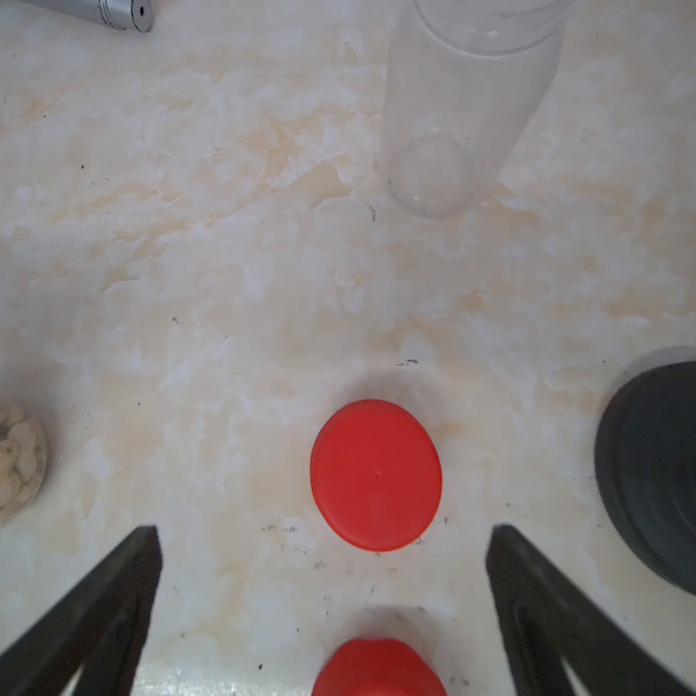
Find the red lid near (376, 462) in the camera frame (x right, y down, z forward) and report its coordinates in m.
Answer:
(0.027, 0.061, 0.198)
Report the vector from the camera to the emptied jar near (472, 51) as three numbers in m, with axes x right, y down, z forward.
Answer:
(0.055, -0.097, 0.143)
